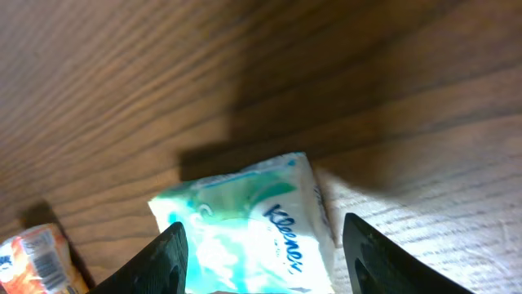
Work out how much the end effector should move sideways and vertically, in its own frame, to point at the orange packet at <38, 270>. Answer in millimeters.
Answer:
left: 155 mm, down: 85 mm
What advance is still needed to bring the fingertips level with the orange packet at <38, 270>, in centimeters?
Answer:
5.8 cm
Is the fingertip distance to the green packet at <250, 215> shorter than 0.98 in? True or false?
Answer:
true
